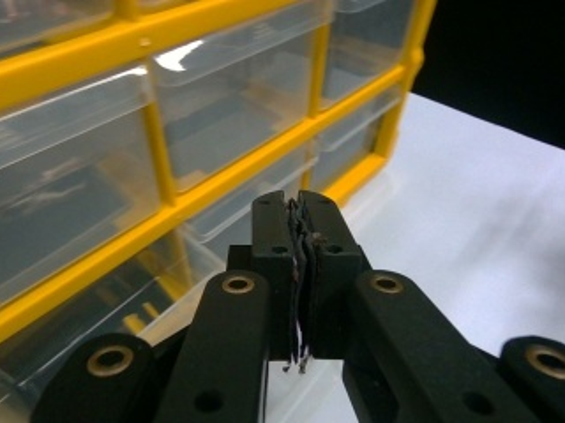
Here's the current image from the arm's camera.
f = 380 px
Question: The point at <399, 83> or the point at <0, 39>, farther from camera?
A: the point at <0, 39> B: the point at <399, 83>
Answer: B

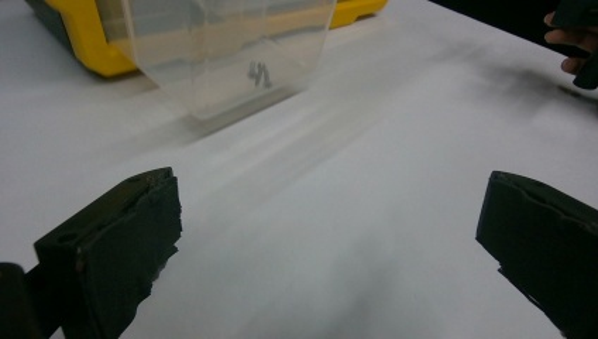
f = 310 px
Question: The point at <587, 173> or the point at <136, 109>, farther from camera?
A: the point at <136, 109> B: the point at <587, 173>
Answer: B

